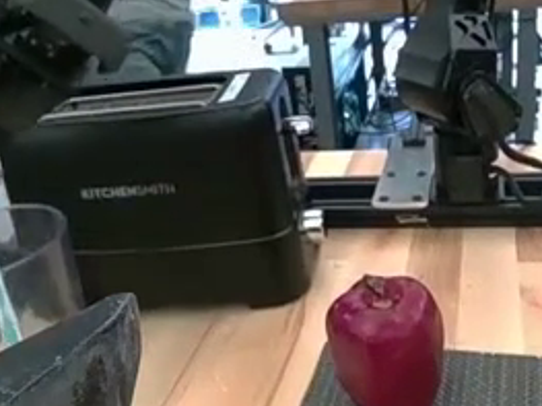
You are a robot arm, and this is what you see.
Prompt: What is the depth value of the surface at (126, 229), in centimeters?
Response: roughly 50.6 cm

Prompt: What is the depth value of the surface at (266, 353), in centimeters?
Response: roughly 47.0 cm

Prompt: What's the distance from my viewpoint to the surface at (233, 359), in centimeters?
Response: roughly 47.1 cm

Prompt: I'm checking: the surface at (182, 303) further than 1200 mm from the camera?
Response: nope

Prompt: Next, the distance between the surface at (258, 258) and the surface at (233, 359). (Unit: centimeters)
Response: roughly 7.7 cm

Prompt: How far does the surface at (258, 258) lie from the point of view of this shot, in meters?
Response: roughly 0.503 m

